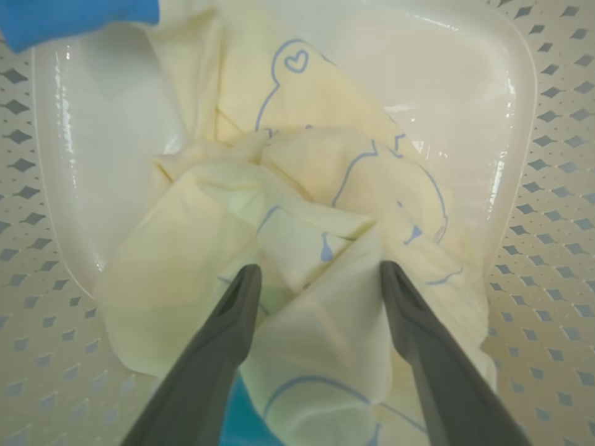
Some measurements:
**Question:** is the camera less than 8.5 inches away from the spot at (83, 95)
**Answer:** Yes.

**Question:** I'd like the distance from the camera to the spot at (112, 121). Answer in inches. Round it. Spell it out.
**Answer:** Six inches.

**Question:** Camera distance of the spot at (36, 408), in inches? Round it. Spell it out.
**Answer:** Five inches.

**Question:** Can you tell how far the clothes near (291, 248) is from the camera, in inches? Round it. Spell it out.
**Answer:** Four inches.

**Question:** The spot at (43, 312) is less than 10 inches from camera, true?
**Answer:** Yes.

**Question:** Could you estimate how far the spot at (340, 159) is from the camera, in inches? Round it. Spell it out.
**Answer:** Five inches.

